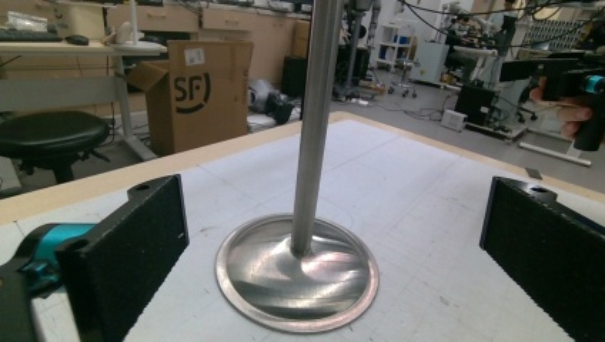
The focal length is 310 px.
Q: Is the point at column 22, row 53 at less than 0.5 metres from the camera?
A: no
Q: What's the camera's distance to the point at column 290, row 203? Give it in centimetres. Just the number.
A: 37.8
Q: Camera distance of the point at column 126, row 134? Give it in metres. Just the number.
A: 1.826
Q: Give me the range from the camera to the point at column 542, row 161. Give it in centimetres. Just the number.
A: 246.1
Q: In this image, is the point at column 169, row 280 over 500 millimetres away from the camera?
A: no
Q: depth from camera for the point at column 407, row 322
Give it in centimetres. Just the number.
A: 24.2
